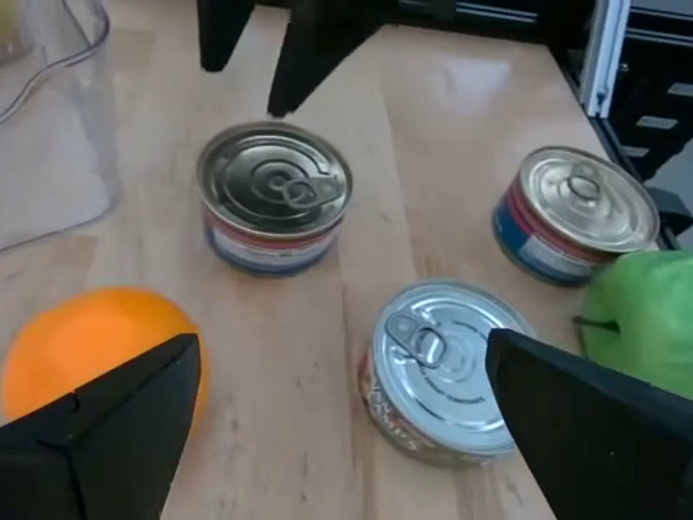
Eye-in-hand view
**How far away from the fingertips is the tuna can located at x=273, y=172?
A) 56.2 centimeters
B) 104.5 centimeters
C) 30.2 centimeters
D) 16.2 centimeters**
D

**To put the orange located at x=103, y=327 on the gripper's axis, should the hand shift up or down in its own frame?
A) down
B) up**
A

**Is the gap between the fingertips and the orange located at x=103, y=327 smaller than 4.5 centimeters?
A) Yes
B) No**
B

